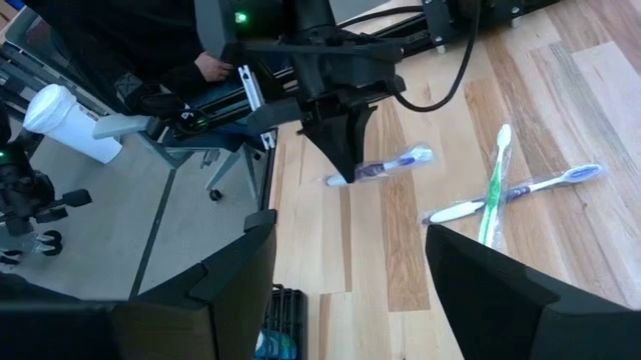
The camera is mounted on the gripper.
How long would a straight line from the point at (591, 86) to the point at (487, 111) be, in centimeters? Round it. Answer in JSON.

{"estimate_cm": 11}

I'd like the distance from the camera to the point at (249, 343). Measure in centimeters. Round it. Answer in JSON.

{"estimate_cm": 8}

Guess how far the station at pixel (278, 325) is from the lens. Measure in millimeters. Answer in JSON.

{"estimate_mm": 382}

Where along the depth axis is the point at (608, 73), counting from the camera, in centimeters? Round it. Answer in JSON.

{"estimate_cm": 38}

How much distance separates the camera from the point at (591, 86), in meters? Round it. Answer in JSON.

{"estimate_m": 0.38}

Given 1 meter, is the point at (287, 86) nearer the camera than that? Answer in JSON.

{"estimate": true}

